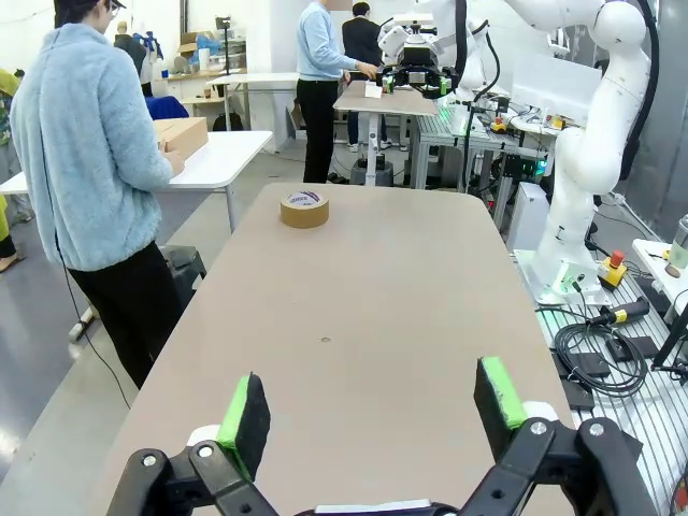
(1) Estimate how far from the lens the bare tan table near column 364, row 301 is. No need to be exact. Tell me briefly.
Solution: Looks like 64 cm.
(2) Quick check: the tape roll wider than 15 cm? True or false?
Solution: false
(3) How far do you reckon the tape roll near column 304, row 208 is from the cardboard box near column 180, row 134? No need to be exact. Answer in a sentence.
Solution: It comes to 70 cm.
(4) the tape roll vs the cardboard box, which is further away
Answer in a sentence.
Solution: The cardboard box is further away.
